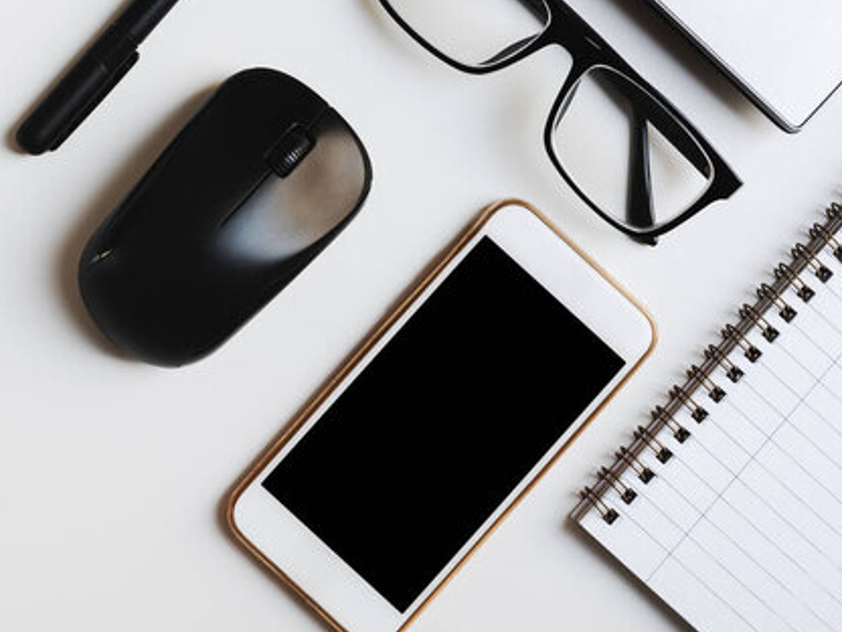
(1) Give me the range from the camera to the eyeglasses near x=521, y=23. Don't use digits.
Solution: Sixty centimetres.
(2) Does the gap between the lens and the computer mouse near x=223, y=219 exceed 100 centimetres? Reply YES or NO.
Solution: NO.
(3) distance the computer mouse near x=223, y=219 and the pen clip near x=71, y=102
Don't use digits.
Solution: Six centimetres.
(4) Compute the norm of the vector from the black pen near x=154, y=1 to the eyeglasses near x=521, y=23. Don't use digits.
Solution: Twelve centimetres.
(5) What's the camera's distance to the smartphone near x=438, y=422? Don't use digits.
Solution: Fifty-nine centimetres.
(6) For this image, determine the depth of the black pen near x=154, y=1. Don't use digits.
Solution: Fifty-seven centimetres.
